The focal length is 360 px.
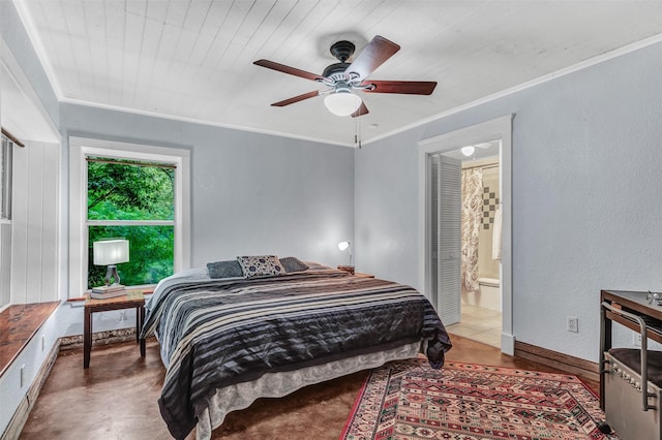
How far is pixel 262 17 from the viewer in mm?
2088

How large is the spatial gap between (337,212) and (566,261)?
9.52 ft

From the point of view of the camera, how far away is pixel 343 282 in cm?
316

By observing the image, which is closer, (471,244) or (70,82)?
(70,82)

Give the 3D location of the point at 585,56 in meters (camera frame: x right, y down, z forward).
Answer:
(1.87, -1.20, 2.60)

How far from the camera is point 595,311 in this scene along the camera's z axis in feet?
8.75

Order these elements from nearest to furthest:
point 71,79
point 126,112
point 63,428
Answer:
point 63,428
point 71,79
point 126,112

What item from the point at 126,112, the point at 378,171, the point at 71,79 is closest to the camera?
the point at 71,79

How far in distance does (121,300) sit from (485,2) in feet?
11.3

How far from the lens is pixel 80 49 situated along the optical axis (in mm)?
2471

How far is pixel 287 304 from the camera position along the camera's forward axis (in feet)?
7.96

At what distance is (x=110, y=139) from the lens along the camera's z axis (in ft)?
11.8

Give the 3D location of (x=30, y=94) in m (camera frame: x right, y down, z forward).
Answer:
(-1.83, -0.76, 2.16)

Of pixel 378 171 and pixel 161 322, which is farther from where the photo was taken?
pixel 378 171

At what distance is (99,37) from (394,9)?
1.90 m

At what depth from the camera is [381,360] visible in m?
2.68

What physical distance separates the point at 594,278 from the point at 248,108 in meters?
3.39

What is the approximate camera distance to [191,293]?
2662 millimetres

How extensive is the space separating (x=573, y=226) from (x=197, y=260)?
3.65m

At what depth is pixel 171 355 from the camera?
7.04 ft

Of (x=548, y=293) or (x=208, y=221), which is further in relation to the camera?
(x=208, y=221)

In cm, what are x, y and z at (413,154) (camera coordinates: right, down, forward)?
(99, -79, 426)

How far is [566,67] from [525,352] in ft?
7.80
